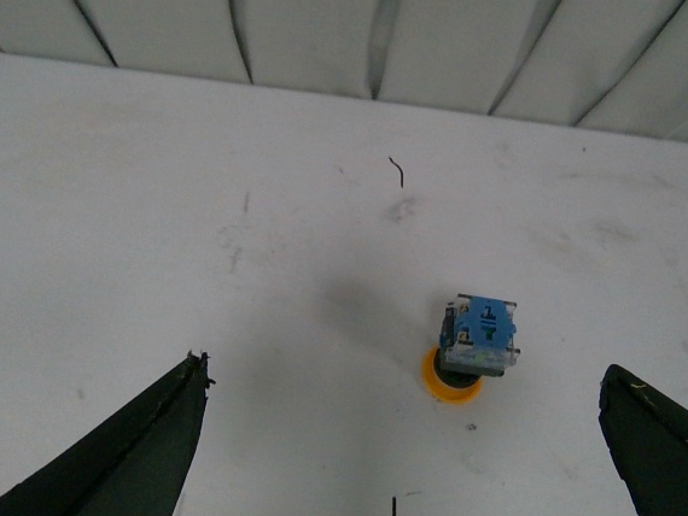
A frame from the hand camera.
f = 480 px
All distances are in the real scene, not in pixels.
The straight-line distance between point [122, 101] and point [500, 453] is 15.9in.
The distance between the lens and point [122, 101] is 16.5in.
From the viewpoint of this photo, point [483, 27] is 14.0in away.
Looking through the camera, point [500, 453] is about 10.9in away.
From the viewpoint of this photo, point [361, 381] is 11.7in away.
